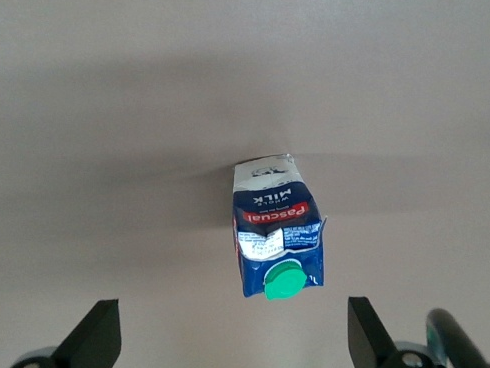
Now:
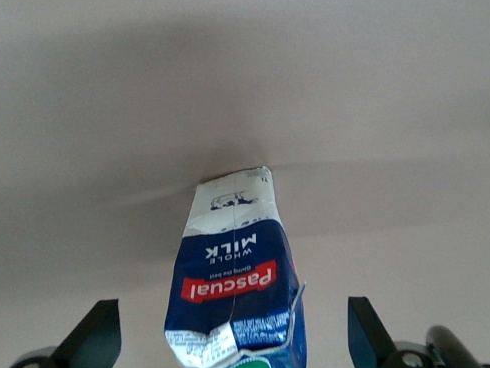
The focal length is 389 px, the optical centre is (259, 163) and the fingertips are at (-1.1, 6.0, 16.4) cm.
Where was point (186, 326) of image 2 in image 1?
[251, 230]
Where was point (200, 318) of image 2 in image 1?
[259, 228]
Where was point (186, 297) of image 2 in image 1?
[246, 219]
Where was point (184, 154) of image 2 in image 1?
[228, 140]
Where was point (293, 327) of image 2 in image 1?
[319, 241]
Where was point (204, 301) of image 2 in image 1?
[258, 223]
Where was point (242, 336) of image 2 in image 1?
[288, 239]
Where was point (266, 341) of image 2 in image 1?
[303, 244]
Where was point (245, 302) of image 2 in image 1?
[288, 222]
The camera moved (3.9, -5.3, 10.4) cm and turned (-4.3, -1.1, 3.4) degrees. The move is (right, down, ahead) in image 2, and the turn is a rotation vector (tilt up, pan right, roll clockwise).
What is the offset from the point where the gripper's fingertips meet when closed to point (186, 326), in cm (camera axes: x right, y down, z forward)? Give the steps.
In image 1: (251, 230)
Lens distortion: small
Corrected for the turn = (251, 230) rotated by (4.3, 1.1, -3.4) degrees = (262, 200)
Parallax in y = 200 - 326 = -126 px
Pixels from centre = 200 - 163 = 37 px
Depth = (focal length * move down - pixels from centre * move ahead) / parallax = (389 * (-5.3) - 37 * 10.4) / (-126) = (-2061.7 - 384.8) / (-126) = -2446.5 / (-126) = 19.4 cm
Right of the camera = (x - centre x) * depth / focal length = (186 - 259) * 19.4 / 389 = -3.6 cm
Down from the camera = (y - centre y) * depth / focal length = (326 - 163) * 19.4 / 389 = 8.1 cm
From the fingertips = (right, down, depth) - fingertips = (-3.6, 8.1, 19.4) - (-1.1, 6.0, 16.4) = (-2.5, 2.1, 3.0) cm
Between the fingers? no
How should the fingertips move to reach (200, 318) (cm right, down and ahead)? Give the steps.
In image 1: (259, 228)
Lens distortion: small
Corrected for the turn = (259, 228) rotated by (4.3, 1.1, -3.4) degrees = (269, 198)
Parallax in y = 198 - 318 = -120 px
Pixels from centre = 198 - 163 = 35 px
Depth = (focal length * move down - pixels from centre * move ahead) / parallax = (389 * (-5.3) - 35 * 10.4) / (-120) = (-2061.7 - 364) / (-120) = -2425.7 / (-120) = 20.2 cm
Right of the camera = (x - centre x) * depth / focal length = (200 - 259) * 20.2 / 389 = -3.1 cm
Down from the camera = (y - centre y) * depth / focal length = (318 - 163) * 20.2 / 389 = 8.0 cm
From the fingertips = (right, down, depth) - fingertips = (-3.1, 8.0, 20.2) - (-1.1, 6.0, 16.4) = (-2.0, 2.0, 3.8) cm
Between the fingers? no
